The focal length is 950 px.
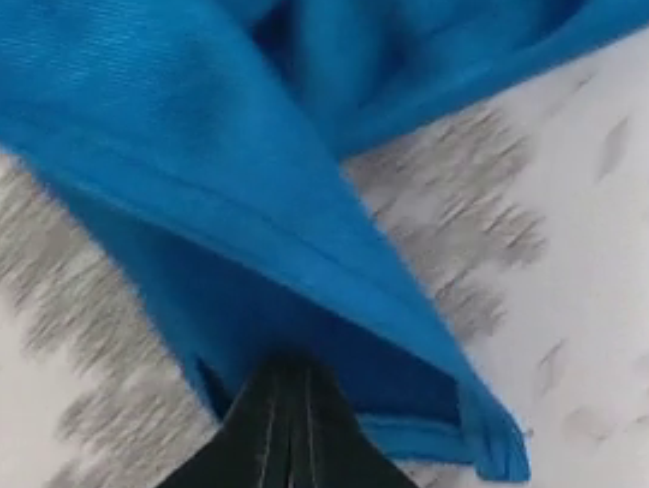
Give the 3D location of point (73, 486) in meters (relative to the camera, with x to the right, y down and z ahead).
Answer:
(-0.042, 0.040, 0.155)

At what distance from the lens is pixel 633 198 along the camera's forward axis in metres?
0.150

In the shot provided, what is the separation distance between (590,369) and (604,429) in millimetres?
11

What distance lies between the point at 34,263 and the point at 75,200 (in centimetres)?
1.3

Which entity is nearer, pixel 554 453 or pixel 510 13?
pixel 510 13

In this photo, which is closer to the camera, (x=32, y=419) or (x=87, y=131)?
(x=87, y=131)

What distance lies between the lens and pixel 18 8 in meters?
0.129

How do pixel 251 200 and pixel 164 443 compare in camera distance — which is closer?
pixel 251 200

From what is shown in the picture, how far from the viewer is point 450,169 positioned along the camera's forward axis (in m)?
0.148

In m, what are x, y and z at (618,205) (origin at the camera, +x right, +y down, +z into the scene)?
(0.046, -0.006, 0.150)

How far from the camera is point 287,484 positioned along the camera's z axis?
0.313 ft

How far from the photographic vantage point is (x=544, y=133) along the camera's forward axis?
5.82 inches

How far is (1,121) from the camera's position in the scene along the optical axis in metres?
0.132

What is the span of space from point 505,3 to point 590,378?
0.063 m

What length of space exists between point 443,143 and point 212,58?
4.0 cm

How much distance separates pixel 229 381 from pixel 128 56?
0.052m

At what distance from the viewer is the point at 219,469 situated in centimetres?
9.7

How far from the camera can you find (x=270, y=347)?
146mm

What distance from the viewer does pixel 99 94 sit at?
13.0 cm

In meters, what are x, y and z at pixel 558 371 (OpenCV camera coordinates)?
(0.038, 0.021, 0.155)

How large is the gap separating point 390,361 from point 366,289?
18mm
